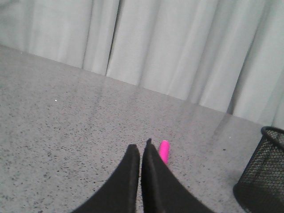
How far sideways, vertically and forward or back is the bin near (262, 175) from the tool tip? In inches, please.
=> right by 6 inches, down by 4 inches, forward by 5 inches
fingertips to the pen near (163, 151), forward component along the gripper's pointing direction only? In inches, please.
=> about 7 inches
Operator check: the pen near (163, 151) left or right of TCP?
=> right
